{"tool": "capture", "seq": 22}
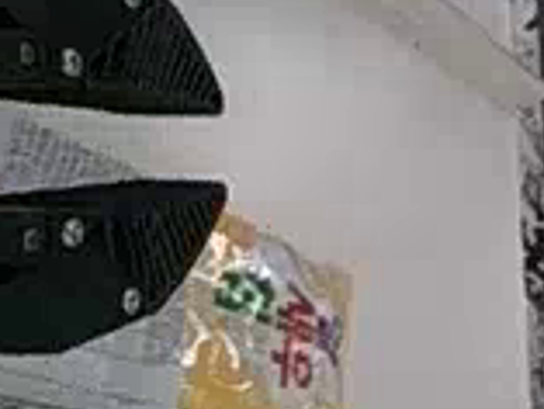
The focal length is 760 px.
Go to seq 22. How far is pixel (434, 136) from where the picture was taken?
about 55.1 cm
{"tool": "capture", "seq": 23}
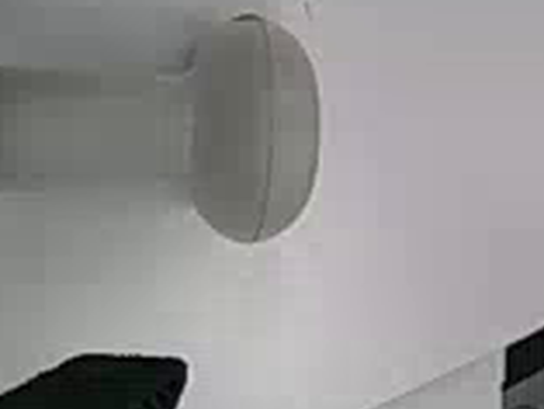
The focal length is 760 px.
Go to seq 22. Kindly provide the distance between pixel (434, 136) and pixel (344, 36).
about 10.6 cm
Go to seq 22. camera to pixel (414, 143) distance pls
about 53.0 cm
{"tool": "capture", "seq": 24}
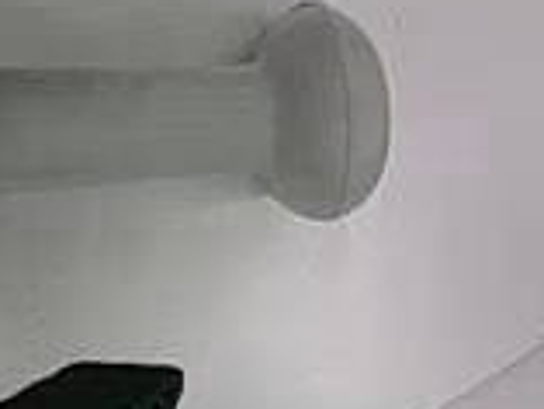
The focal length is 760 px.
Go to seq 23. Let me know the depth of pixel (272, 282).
about 31.0 cm
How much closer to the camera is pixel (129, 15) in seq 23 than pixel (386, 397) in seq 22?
19.5 cm
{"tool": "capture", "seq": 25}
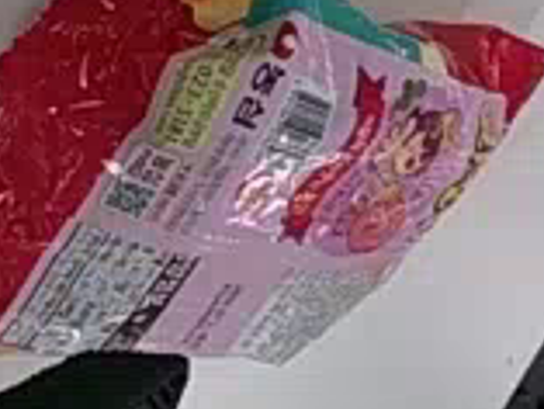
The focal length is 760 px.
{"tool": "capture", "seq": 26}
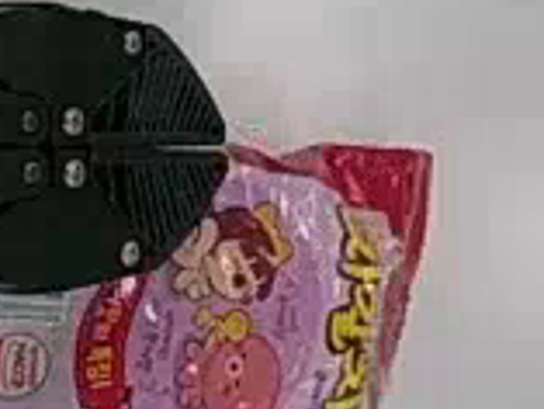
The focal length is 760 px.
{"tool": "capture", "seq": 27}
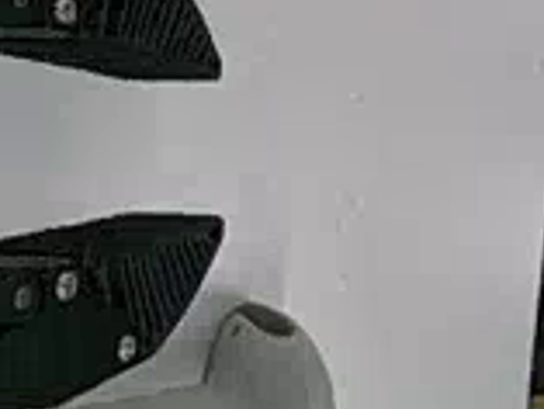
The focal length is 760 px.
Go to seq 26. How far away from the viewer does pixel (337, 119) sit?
about 35.9 cm
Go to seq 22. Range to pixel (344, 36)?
about 50.6 cm
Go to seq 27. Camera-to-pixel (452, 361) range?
about 46.7 cm
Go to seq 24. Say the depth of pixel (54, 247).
about 24.7 cm
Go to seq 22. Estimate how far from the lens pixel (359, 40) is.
about 51.5 cm
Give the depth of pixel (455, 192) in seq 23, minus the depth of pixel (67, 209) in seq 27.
8.5 cm
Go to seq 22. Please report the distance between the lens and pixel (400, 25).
about 54.5 cm
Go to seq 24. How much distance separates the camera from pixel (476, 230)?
about 35.9 cm
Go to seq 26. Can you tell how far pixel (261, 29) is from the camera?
about 33.4 cm
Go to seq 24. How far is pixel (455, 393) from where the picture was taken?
about 36.1 cm
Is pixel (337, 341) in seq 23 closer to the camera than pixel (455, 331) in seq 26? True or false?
true
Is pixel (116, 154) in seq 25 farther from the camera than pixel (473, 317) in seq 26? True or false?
false
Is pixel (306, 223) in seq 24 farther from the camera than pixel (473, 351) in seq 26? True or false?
false
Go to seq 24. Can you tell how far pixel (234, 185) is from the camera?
about 27.9 cm
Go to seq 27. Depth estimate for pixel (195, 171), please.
about 31.4 cm
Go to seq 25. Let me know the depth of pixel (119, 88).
about 23.7 cm
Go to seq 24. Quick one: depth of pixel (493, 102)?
about 35.9 cm
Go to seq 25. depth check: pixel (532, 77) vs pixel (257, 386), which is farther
pixel (257, 386)
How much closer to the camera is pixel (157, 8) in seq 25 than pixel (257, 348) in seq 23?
7.7 cm
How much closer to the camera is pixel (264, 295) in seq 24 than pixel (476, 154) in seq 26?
14.3 cm
